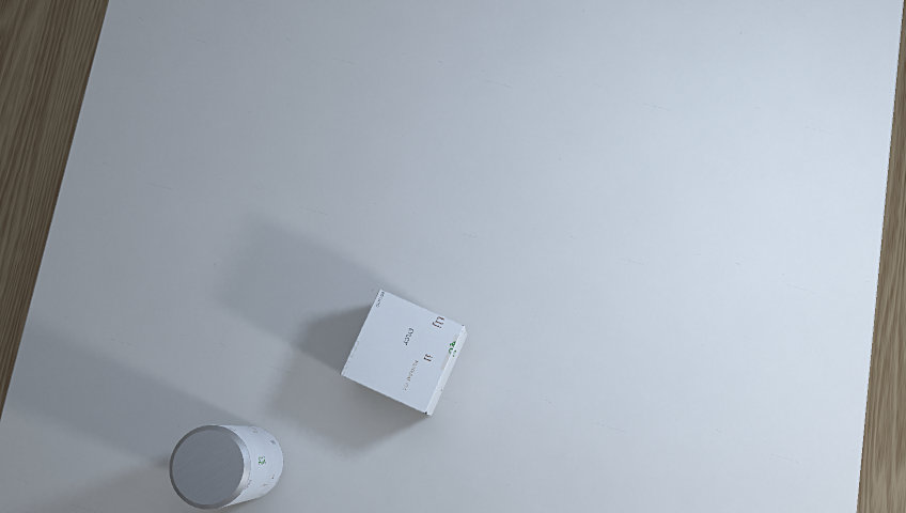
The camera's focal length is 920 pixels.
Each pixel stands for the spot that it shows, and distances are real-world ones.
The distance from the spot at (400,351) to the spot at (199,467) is 18.9 cm.
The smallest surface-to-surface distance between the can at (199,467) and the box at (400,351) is 8.9 cm.
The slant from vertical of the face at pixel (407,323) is 90 deg.
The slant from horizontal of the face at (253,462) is 88 deg.
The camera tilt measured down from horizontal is 79 deg.
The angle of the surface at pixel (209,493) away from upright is 90 deg.
